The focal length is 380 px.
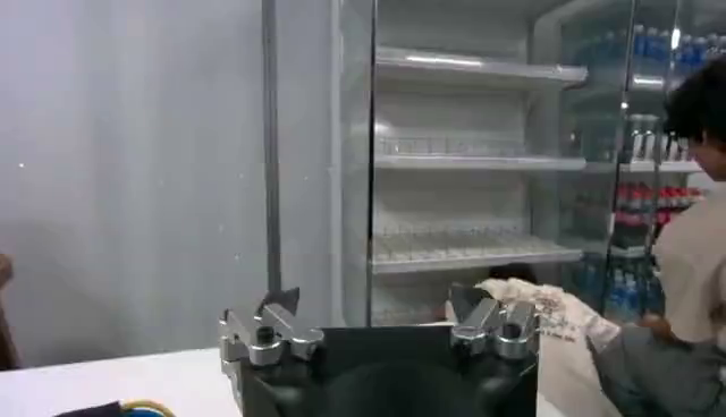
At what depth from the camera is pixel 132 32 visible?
5.268 ft

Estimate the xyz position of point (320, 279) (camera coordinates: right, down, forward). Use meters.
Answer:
(-0.242, 0.327, 1.936)

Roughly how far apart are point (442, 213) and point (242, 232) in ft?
3.164

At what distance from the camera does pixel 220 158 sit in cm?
175.4

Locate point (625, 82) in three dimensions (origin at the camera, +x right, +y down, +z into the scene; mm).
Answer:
(1032, -534, 1485)

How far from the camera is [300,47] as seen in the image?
178.6 centimetres

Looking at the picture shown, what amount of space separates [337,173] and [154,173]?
32.50 inches

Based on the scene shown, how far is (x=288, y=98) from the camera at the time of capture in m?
1.801

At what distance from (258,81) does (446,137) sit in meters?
0.925

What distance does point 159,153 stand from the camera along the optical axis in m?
1.683

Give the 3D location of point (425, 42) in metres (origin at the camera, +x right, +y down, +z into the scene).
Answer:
(0.263, -0.781, 1.687)

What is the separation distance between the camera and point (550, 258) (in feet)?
4.728

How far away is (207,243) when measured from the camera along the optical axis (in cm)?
177.8

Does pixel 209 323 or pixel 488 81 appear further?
pixel 209 323

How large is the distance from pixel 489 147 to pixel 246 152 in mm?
1172

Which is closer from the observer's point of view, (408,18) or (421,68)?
(421,68)

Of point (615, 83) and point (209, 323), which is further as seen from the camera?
point (209, 323)

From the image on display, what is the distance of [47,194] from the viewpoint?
158.3 cm

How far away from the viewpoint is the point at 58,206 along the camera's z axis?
1.600 metres

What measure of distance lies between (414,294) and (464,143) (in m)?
0.753

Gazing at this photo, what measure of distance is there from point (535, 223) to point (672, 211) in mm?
555
